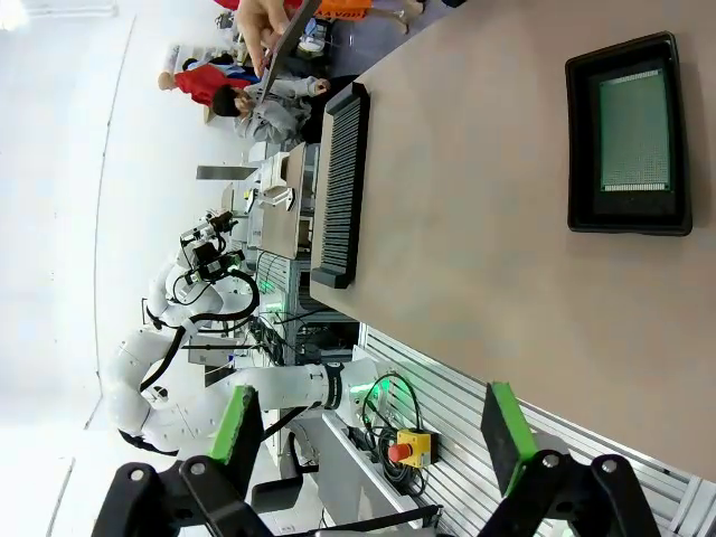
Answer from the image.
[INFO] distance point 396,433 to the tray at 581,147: 73 cm
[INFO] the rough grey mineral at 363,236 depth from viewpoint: rough grey mineral not found
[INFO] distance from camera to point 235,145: 507 cm
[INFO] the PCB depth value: 30 cm
